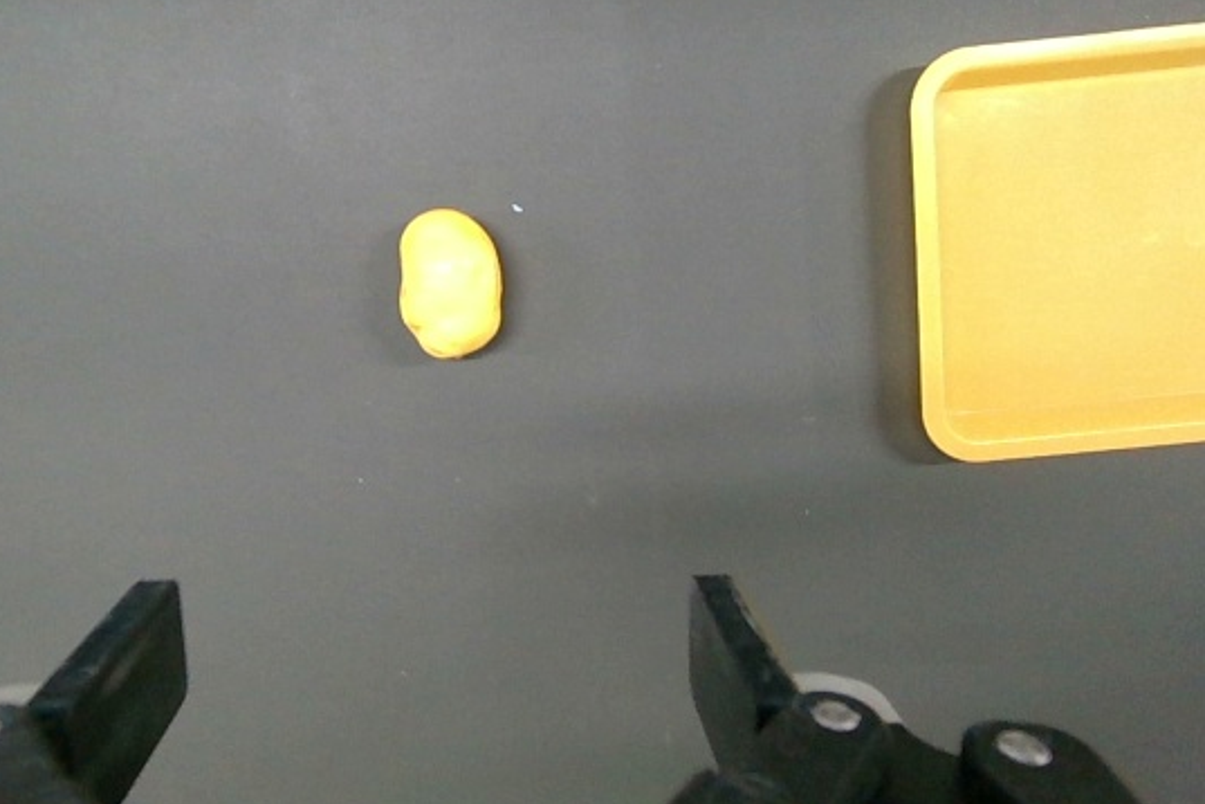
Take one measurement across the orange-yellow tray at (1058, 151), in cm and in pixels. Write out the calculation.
Actual size ≈ 26.1 cm
Edges: (1056, 41), (1072, 452)
Size in pixels = √((1072 − 1056)² + (452 − 41)²) = 411 px
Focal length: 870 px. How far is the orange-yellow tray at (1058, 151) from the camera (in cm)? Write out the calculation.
Depth = focal length × actual size ÷ size in pixels = 870 × 26.1 ÷ 411 = 55.2 cm
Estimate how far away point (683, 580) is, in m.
0.60
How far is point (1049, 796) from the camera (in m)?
0.09
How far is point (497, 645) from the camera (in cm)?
61.2
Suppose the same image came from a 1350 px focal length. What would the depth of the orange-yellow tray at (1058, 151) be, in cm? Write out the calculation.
Depth = focal length × actual size ÷ size in pixels = 1350 × 26.1 ÷ 411 = 85.7 cm
